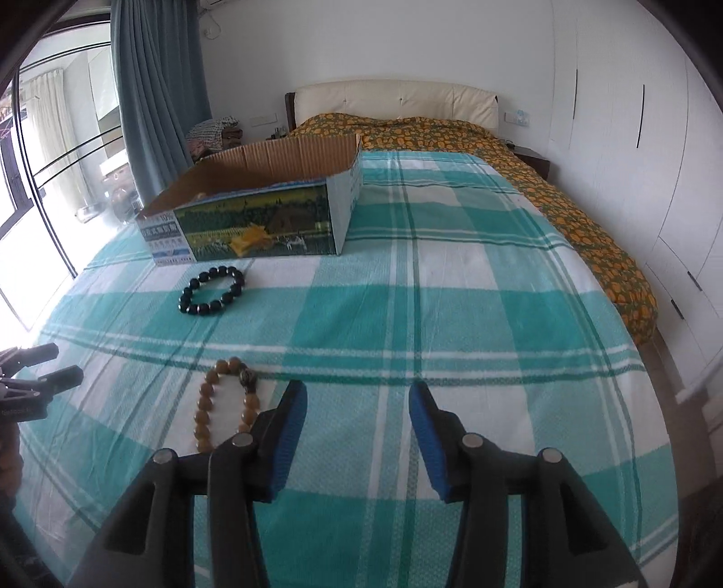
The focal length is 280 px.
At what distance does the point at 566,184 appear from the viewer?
170.7cm

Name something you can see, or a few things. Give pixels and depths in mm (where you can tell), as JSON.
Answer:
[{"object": "tan wooden bead bracelet", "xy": [226, 403]}, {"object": "cardboard box", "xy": [253, 222], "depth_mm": 261}, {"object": "orange-patterned cover", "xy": [452, 131], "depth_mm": 1652}, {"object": "black bead bracelet", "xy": [211, 291]}]

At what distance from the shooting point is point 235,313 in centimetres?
24.0

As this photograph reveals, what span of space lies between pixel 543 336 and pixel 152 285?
0.436 meters

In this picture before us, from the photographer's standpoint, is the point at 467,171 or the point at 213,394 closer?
the point at 213,394

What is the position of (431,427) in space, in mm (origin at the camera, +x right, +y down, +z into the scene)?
(25, 38, 84)

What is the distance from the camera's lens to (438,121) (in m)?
1.668

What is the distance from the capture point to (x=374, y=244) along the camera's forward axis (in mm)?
297

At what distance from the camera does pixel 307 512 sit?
0.412 feet

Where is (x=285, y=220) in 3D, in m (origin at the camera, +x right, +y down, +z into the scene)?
(-0.069, -0.091, 0.257)

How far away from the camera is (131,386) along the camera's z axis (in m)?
0.187

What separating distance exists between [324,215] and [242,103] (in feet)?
8.441

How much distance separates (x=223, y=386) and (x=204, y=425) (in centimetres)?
3.6

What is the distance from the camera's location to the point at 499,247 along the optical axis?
0.280 meters

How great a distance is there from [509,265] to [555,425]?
0.566 feet

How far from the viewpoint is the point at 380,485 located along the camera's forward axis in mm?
135

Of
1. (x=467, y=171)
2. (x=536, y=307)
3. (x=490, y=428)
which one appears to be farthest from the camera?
(x=467, y=171)

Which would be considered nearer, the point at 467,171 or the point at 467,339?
the point at 467,339
